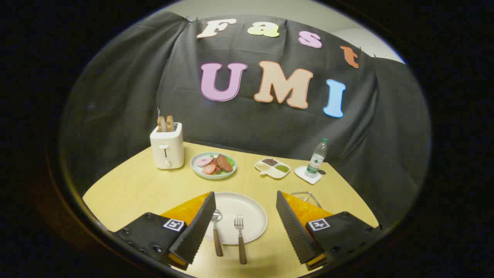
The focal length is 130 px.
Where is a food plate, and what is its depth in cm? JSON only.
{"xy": [218, 176], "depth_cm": 46.0}
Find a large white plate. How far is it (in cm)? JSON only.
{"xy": [234, 204], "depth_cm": 34.5}
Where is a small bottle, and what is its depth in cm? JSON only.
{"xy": [321, 150], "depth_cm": 52.1}
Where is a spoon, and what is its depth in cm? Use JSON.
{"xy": [217, 215], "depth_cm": 28.5}
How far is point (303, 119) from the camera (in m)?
0.758
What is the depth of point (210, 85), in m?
0.710
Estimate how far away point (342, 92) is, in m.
0.649
